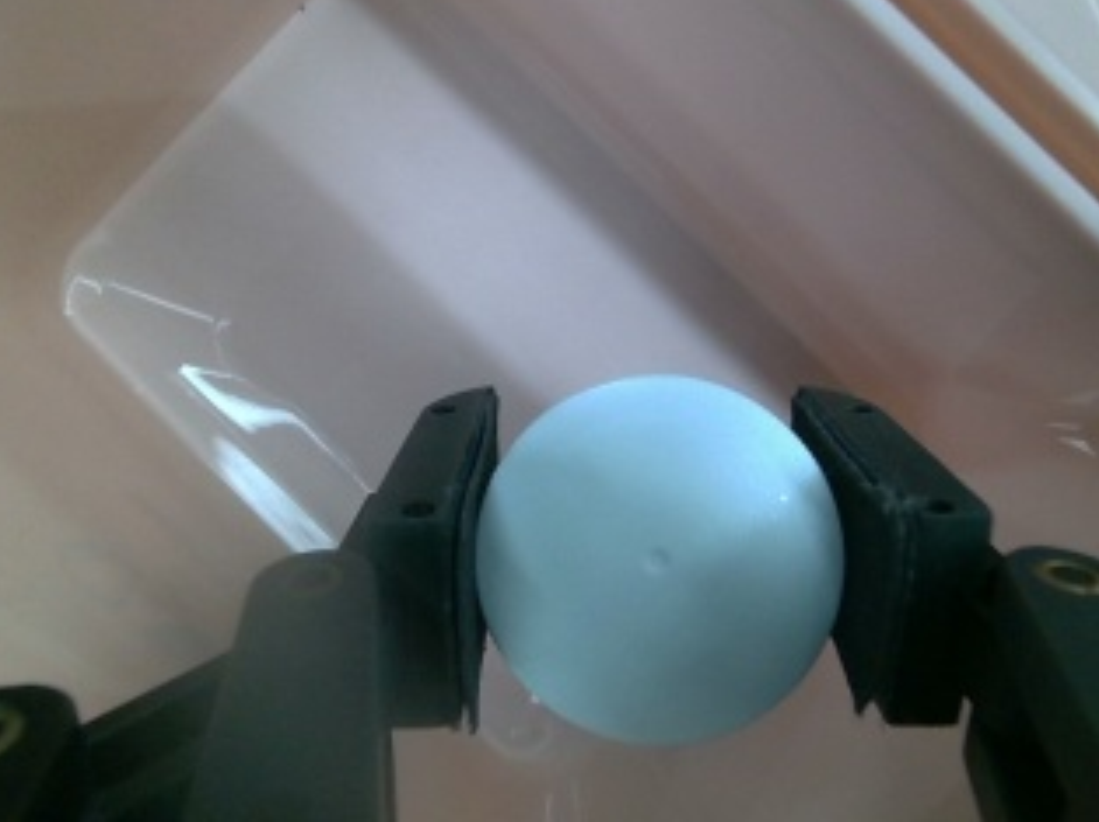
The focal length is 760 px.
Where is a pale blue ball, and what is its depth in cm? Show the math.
Pixel: (659, 536)
Opposite edges: (659, 379), (659, 743)
Size in the image = 743 - 379 = 364 px
Actual size ≈ 4.0 cm
Distance from the camera = focal length · actual size / size in the image = 760 · 4.0 / 364 = 8.4 cm
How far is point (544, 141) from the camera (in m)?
0.209
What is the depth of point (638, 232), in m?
0.210
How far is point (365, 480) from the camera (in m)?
0.216
